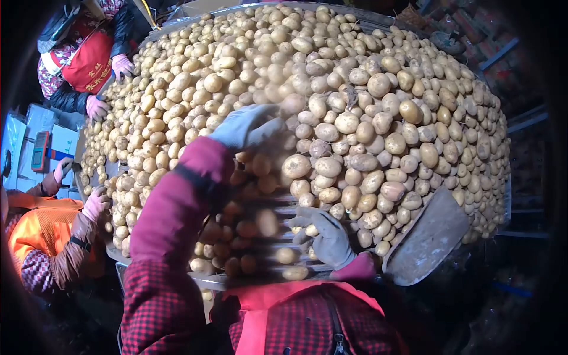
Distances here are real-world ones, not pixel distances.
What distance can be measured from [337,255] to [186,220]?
284 mm

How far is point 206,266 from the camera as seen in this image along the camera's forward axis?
392 millimetres

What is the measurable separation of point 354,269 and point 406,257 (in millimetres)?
218

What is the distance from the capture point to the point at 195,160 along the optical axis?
0.854ft

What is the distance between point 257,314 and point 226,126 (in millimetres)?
303

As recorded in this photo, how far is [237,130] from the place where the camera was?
308 millimetres

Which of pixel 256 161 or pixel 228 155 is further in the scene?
pixel 256 161

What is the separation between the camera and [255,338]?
0.419 feet

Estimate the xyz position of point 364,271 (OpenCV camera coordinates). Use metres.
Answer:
(0.170, 0.182, 0.301)

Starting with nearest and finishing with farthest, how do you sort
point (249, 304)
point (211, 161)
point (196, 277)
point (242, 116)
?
point (249, 304) < point (211, 161) < point (242, 116) < point (196, 277)

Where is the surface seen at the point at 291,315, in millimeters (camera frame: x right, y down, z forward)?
(13, 154, 164)

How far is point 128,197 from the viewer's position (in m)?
0.352

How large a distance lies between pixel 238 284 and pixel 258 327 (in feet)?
0.914

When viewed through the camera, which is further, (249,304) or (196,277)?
(196,277)

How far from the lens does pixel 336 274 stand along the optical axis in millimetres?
330

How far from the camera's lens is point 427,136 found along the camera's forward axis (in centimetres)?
27.0

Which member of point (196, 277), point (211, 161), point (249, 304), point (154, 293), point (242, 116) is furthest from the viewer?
point (196, 277)

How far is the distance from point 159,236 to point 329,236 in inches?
11.29

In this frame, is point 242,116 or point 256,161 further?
point 256,161

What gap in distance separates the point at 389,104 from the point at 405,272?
424 millimetres

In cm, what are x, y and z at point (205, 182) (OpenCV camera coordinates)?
(-11.5, 0.4, 26.9)

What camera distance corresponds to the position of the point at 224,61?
0.390 meters

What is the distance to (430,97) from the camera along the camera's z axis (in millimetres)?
256
